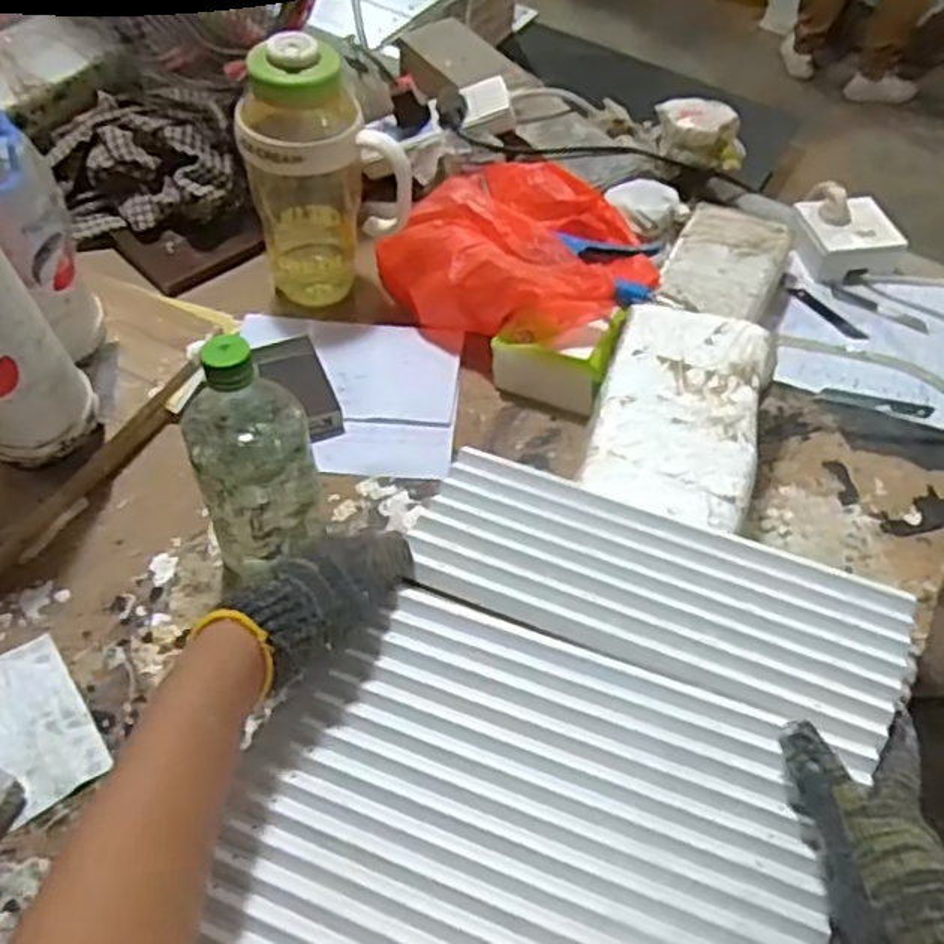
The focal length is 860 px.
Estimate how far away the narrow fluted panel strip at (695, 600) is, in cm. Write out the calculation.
Opposite edges: (419, 516), (906, 683)
Actual size: about 31.4 cm
Apparent size = sqrt((906 - 419)^2 + (683 - 516)^2) = 515 px
Distance = focal length * actual size / apparent size = 860 * 31.4 / 515 = 52.4 cm
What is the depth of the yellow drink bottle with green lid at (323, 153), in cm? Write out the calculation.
Opposite edges: (278, 32), (348, 296)
Actual size: about 24.6 cm
Apparent size = sqrt((348 - 278)^2 + (296 - 32)^2) = 273 px
Distance = focal length * actual size / apparent size = 860 * 24.6 / 273 = 77.5 cm
